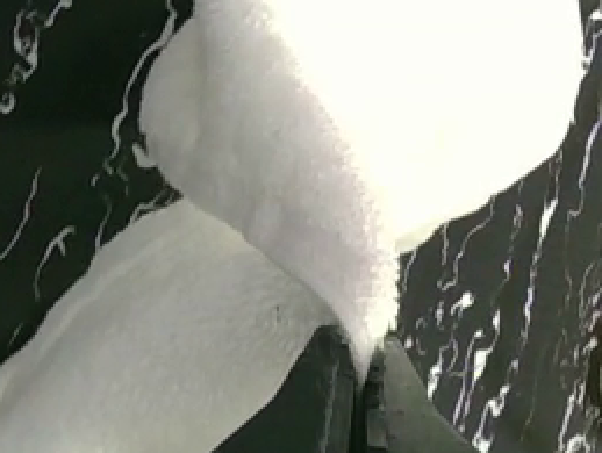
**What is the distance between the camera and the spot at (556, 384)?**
25.1 inches

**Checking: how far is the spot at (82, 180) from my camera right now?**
13.1 inches

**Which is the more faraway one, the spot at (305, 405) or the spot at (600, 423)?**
the spot at (600, 423)

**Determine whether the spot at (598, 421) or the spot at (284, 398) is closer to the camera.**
the spot at (284, 398)

